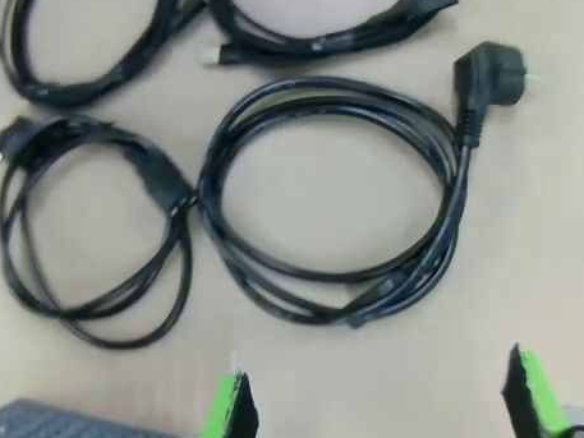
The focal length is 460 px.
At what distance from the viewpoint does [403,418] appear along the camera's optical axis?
28.7 cm

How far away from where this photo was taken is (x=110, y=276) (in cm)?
31.6

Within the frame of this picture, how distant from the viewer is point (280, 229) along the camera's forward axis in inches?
11.56

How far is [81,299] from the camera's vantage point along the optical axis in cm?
32.2

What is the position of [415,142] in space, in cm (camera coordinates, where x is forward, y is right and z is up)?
(26.3, 7.3, 4.5)

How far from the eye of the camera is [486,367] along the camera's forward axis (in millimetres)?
276

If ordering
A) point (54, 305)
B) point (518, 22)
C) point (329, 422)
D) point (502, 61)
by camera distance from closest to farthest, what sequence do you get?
point (502, 61) < point (518, 22) < point (329, 422) < point (54, 305)

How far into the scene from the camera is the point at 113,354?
0.320 meters

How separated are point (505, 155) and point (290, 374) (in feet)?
0.653

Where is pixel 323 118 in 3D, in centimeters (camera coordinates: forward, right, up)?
(28.5, 2.0, 6.3)

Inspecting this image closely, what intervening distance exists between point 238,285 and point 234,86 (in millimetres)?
128

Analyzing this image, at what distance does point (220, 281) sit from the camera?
30.2cm

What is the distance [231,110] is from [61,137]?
5.09 inches

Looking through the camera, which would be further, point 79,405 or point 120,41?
point 79,405

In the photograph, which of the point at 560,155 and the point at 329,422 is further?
the point at 329,422

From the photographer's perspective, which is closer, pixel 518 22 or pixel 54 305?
pixel 518 22

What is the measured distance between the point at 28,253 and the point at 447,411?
1.074 ft

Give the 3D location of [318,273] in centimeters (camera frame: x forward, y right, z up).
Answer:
(28.1, 1.6, -3.3)

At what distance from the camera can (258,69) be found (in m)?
0.290

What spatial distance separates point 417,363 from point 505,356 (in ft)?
0.197

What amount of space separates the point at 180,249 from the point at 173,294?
32 millimetres

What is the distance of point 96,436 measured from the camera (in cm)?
29.8

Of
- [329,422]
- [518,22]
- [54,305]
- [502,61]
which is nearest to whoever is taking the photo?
[502,61]
